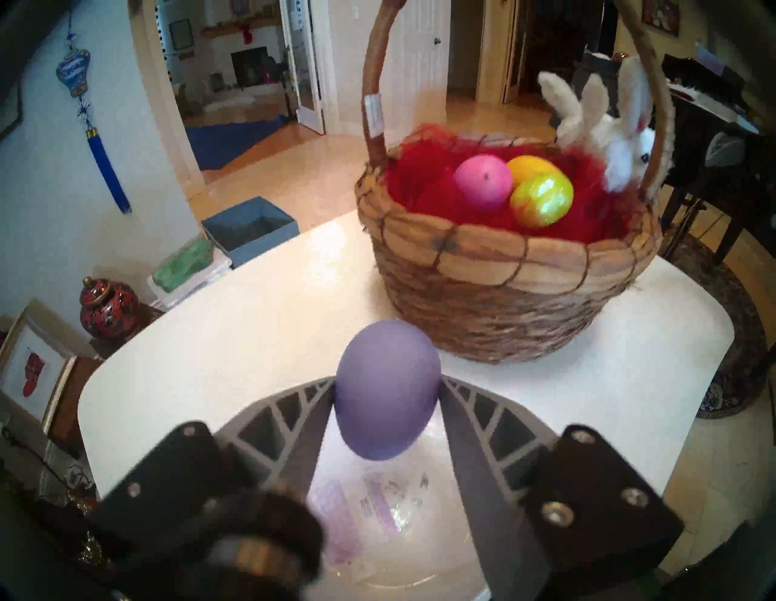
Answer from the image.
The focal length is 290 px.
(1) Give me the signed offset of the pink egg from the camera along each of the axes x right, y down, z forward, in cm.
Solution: (6.2, -8.0, 18.5)
